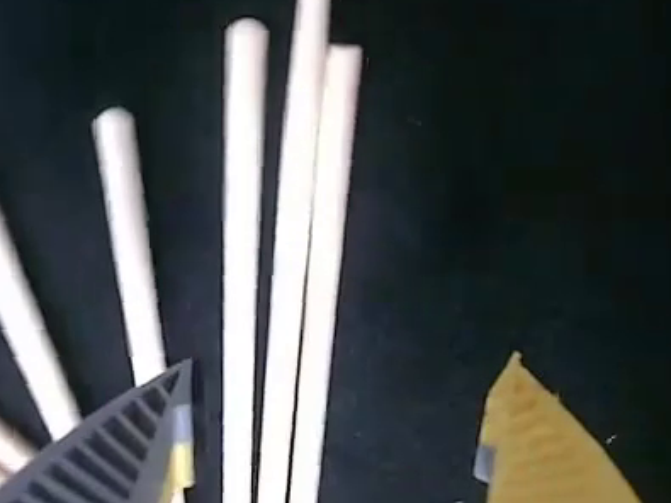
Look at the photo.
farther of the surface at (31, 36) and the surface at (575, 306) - the surface at (575, 306)
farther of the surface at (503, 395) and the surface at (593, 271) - the surface at (593, 271)
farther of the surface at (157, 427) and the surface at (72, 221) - the surface at (72, 221)
